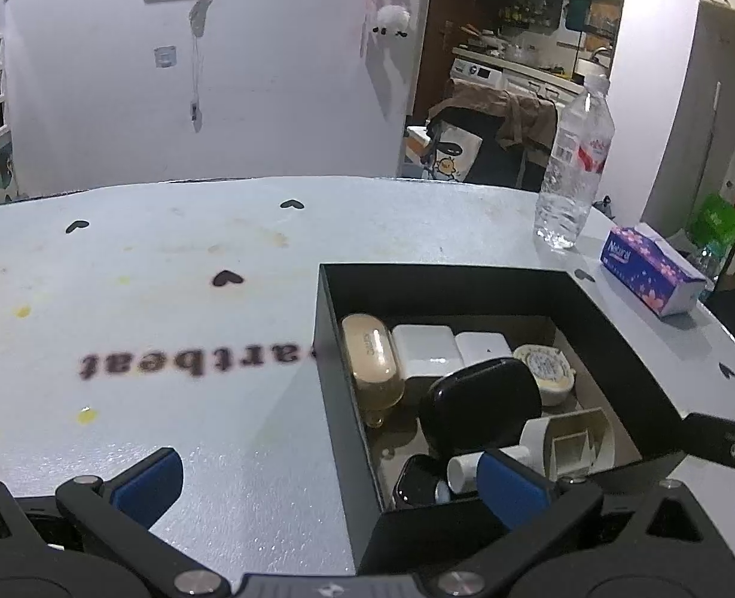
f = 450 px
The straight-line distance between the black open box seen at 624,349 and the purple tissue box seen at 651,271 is 24.1 centimeters.
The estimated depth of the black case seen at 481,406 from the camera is 24.0 centimeters.
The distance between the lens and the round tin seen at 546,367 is 30.8 centimeters.
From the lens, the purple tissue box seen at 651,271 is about 43.9 centimeters away.
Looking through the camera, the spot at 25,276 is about 34.3 centimeters away.
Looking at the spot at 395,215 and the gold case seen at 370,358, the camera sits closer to the gold case seen at 370,358.
